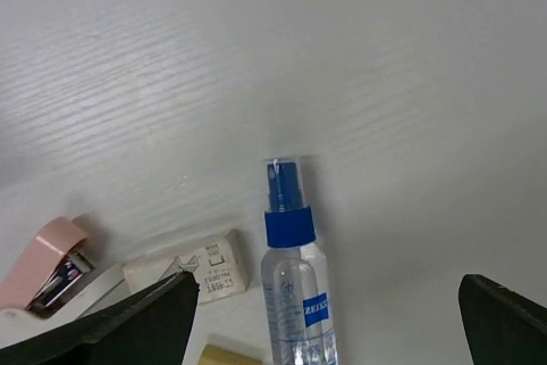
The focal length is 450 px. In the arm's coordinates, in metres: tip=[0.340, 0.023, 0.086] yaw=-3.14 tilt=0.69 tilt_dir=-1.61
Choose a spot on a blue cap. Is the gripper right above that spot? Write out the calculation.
Blue cap: pixel (289, 223)
Going straight down, the gripper lands at: (323, 236)
Gap right in the picture ~ -0.015 m
Gap up in the picture ~ 0.010 m
Picture right, in the arm's axes = (cos(yaw), sin(yaw)) = (cos(-3.14), sin(-3.14)) = (-1.000, -0.002)
Picture up, in the arm's axes = (-sin(yaw), cos(yaw)) = (0.002, -1.000)
Move = gap right * picture right + gap up * picture up = -0.015 * (-1.000, -0.002) + 0.010 * (0.002, -1.000) = (0.015, -0.010) m
Target = tip + move = (0.340, 0.023) + (0.015, -0.010) = (0.355, 0.013) m
Distance to move = sqrt(0.015**2 + (-0.010)**2) = 0.018 m
Lined up (within 0.02 m)? 0.018 < 0.02, so yes
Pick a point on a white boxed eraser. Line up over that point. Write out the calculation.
White boxed eraser: pixel (213, 262)
Going straight down, the gripper lands at: (323, 236)
Gap right in the picture ~ -0.052 m
Gap up in the picture ~ -0.009 m
Picture right, in the arm's axes = (cos(yaw), sin(yaw)) = (cos(-3.14), sin(-3.14)) = (-1.000, -0.002)
Picture up, in the arm's axes = (-sin(yaw), cos(yaw)) = (0.002, -1.000)
Move = gap right * picture right + gap up * picture up = -0.052 * (-1.000, -0.002) + (-0.009) * (0.002, -1.000) = (0.052, 0.009) m
Target = tip + move = (0.340, 0.023) + (0.052, 0.009) = (0.392, 0.032) m
Distance to move = sqrt(0.052**2 + 0.009**2) = 0.053 m
Already lined up (within 0.02 m)? 0.053 >= 0.02, so no
